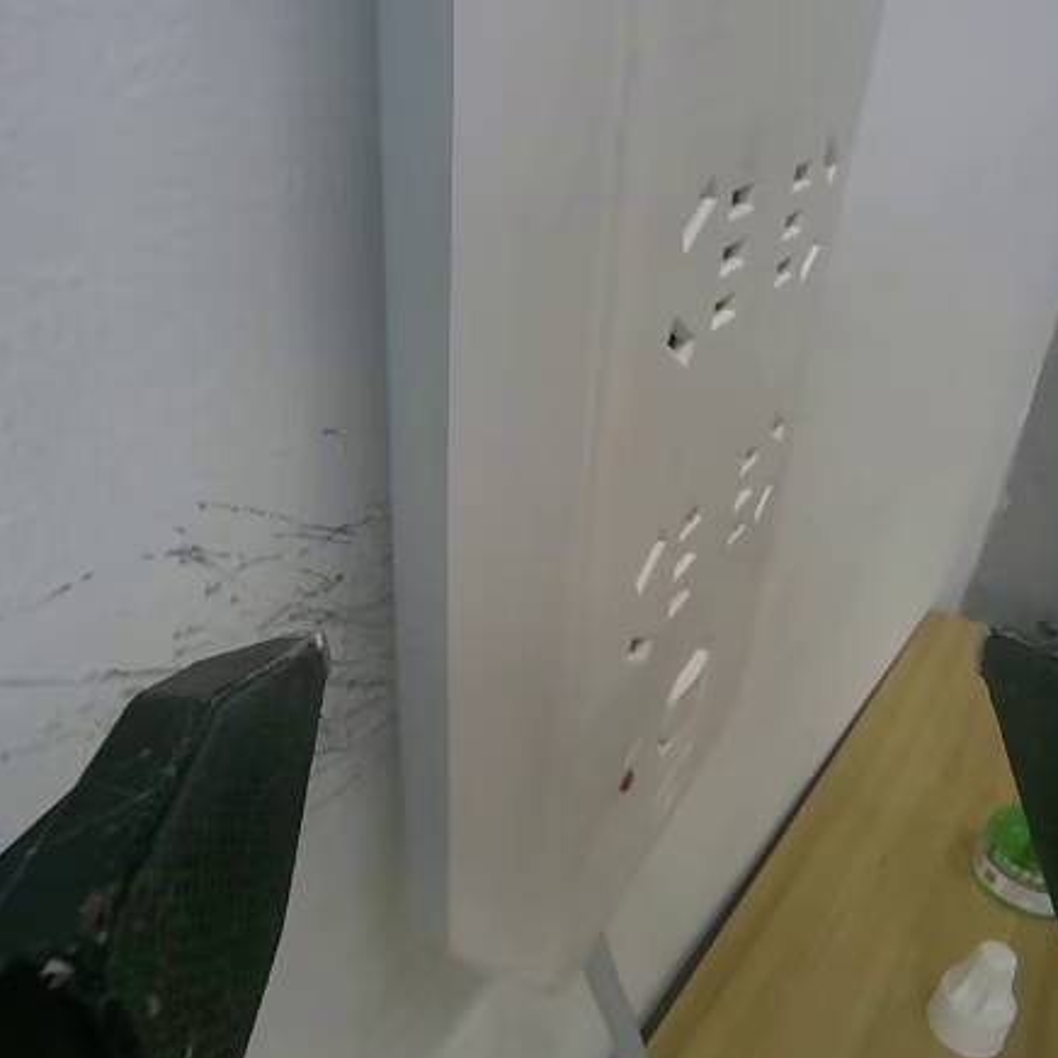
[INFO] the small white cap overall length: 41 mm
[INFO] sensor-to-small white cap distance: 323 mm
